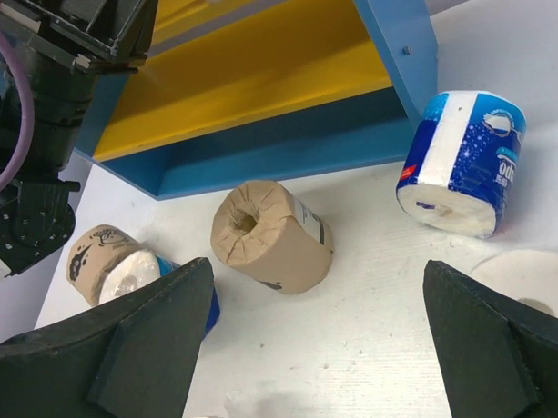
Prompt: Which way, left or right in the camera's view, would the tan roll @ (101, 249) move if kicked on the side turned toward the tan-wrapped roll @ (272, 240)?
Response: left

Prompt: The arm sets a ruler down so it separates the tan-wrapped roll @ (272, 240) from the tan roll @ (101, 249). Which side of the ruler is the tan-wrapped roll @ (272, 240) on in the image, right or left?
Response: right

